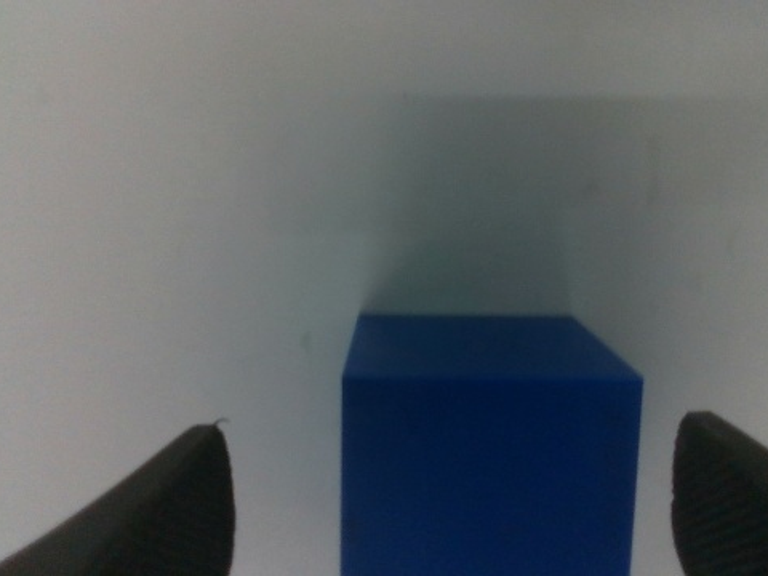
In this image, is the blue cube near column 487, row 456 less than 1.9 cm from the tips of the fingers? Yes.
